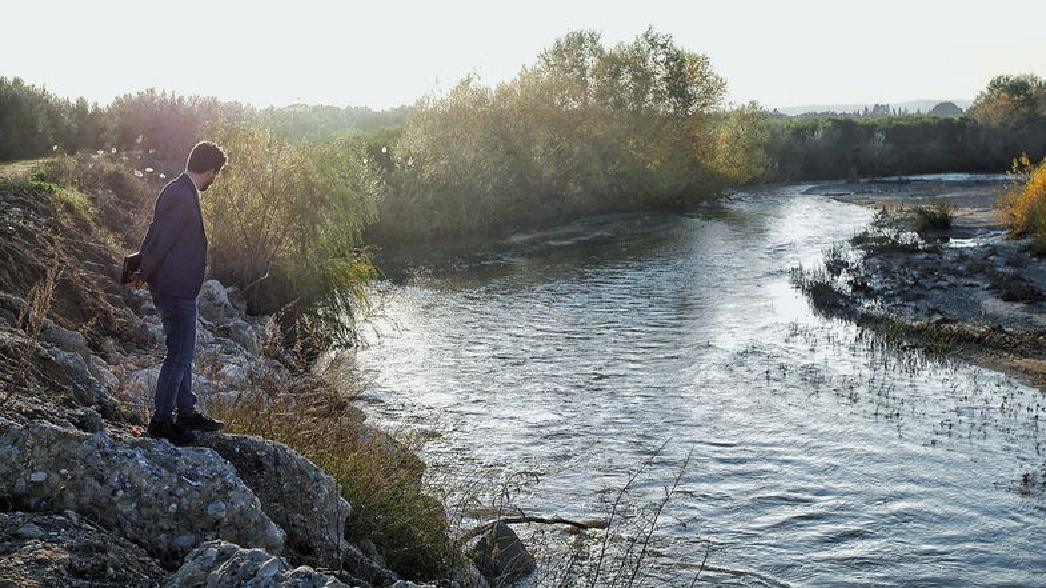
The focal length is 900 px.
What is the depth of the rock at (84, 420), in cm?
614.1
